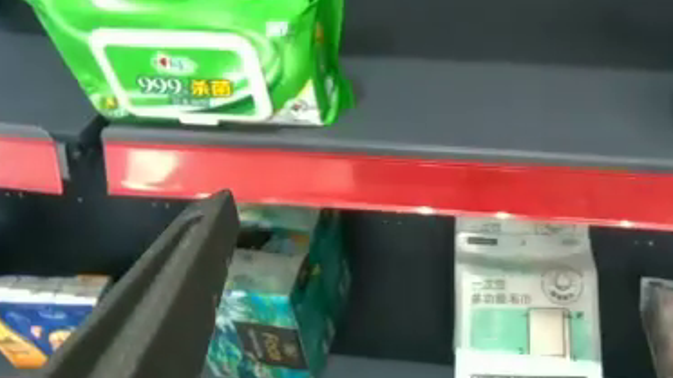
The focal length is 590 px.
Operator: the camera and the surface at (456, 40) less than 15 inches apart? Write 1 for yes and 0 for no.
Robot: 0
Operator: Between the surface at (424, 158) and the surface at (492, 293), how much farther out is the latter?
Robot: About 10.2 inches
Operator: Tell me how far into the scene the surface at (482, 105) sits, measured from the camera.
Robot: About 17.9 inches
